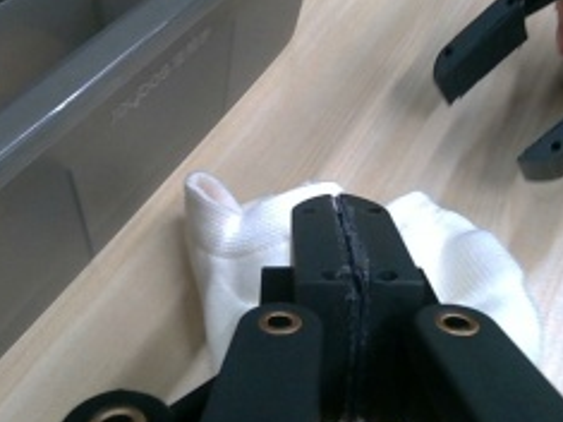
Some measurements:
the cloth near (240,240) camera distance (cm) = 14.4
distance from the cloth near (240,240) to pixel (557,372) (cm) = 11.3
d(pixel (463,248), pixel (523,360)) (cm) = 8.1
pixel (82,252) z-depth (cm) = 15.8
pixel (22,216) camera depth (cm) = 11.9
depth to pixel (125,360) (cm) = 15.3
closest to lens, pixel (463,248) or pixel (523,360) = pixel (523,360)
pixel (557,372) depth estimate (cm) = 16.8
